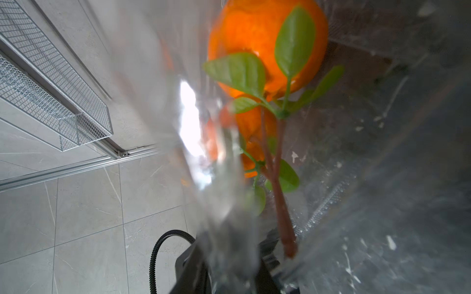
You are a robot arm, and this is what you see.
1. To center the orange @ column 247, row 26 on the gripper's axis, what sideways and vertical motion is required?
Right 1.0 cm and up 10.2 cm.
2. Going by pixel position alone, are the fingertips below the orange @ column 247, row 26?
Yes.
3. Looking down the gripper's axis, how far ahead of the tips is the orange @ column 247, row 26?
3.9 cm.
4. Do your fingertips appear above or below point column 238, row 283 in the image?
Above.
